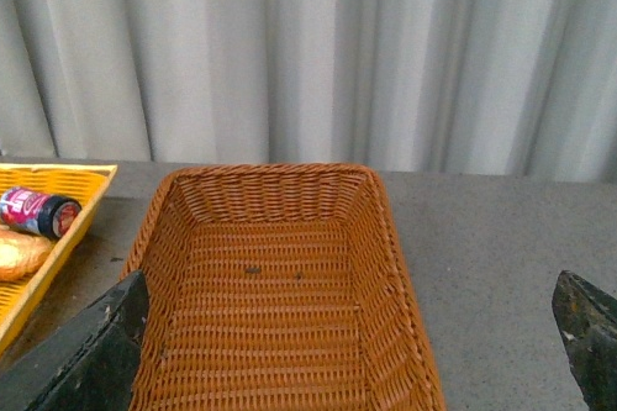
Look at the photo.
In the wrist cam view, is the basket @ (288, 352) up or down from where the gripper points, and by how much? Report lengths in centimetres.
Down 26.5 cm.
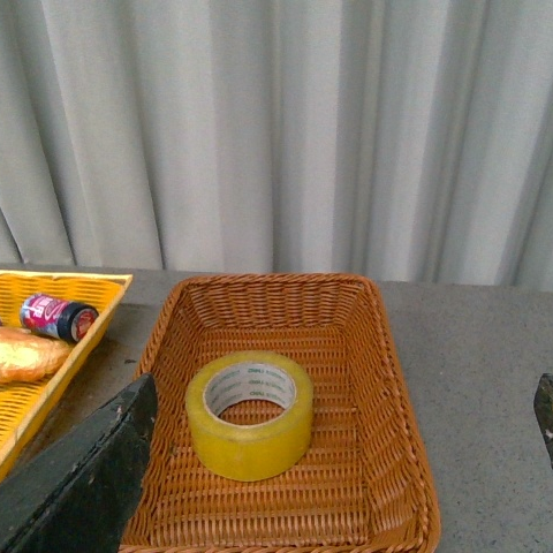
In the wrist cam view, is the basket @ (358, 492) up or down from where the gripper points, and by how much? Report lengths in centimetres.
Down 26.9 cm.
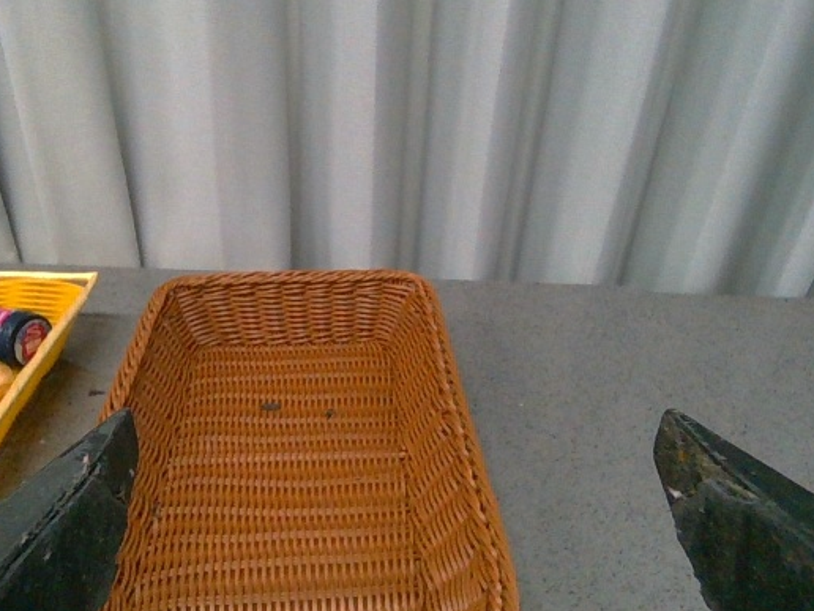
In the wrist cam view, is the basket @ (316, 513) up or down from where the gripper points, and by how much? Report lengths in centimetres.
Down 26.5 cm.
